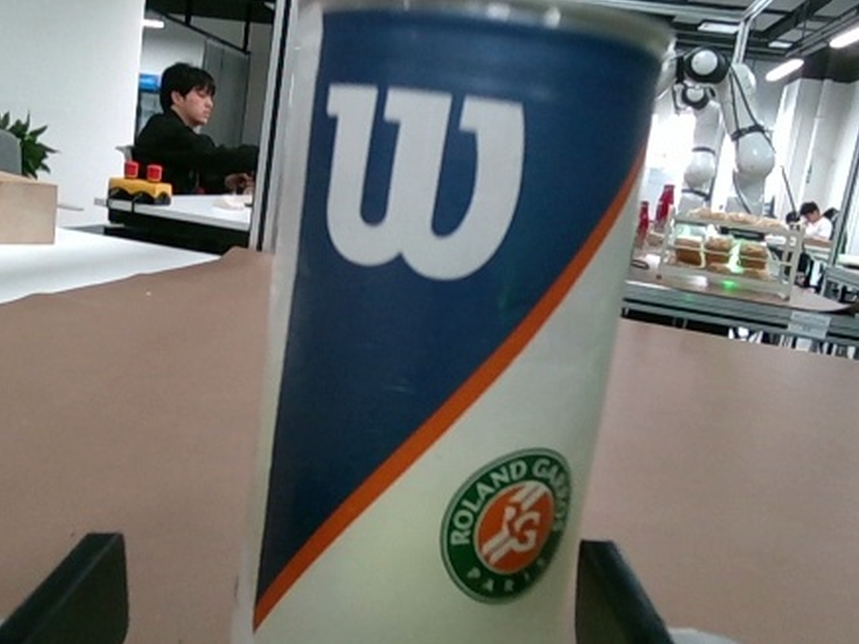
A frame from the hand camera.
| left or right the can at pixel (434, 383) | Right. |
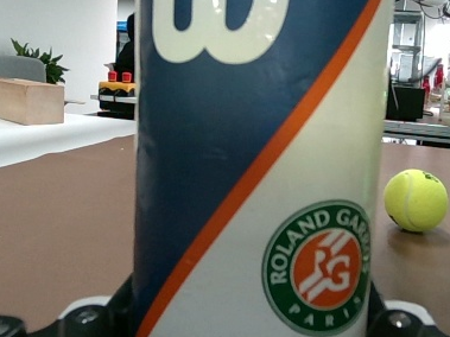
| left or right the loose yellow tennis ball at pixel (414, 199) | Right. |
